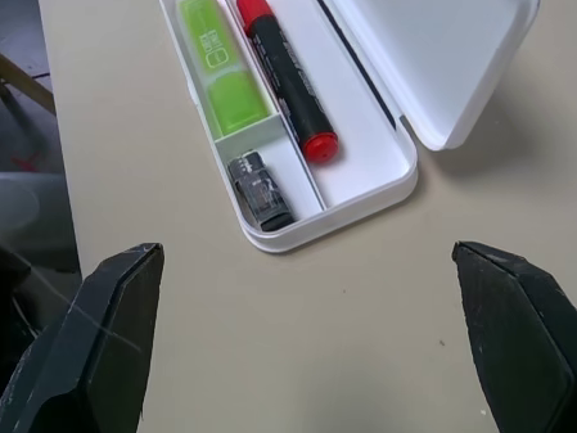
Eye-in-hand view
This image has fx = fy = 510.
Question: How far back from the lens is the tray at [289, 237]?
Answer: About 226 millimeters.

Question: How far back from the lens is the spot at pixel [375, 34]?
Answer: About 254 millimeters.

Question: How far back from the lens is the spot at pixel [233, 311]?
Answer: About 224 millimeters.

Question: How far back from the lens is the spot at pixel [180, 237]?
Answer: About 247 millimeters.

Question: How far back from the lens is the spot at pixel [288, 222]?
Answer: About 228 millimeters.

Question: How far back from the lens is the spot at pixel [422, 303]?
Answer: About 209 millimeters.

